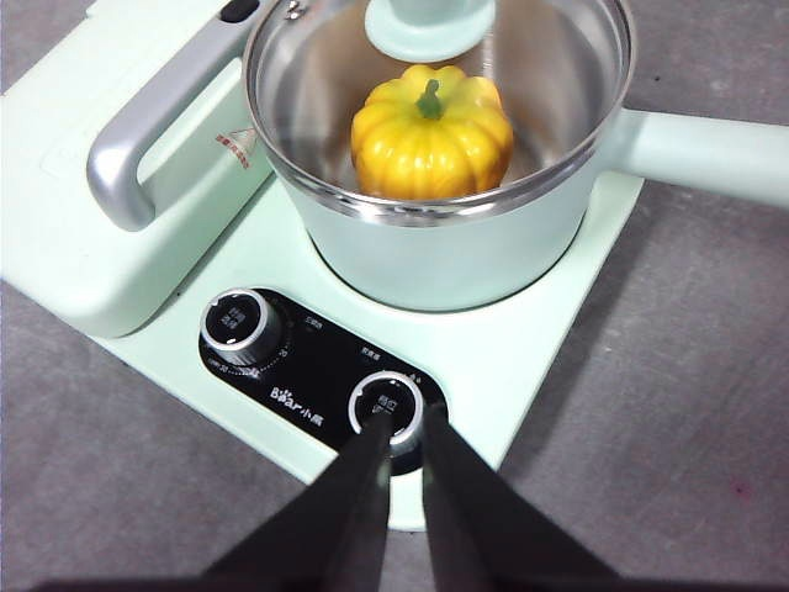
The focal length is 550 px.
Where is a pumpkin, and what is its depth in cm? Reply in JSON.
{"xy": [433, 128], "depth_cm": 25.7}
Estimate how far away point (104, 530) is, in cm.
30.0
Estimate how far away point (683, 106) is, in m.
0.38
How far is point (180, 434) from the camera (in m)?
0.32
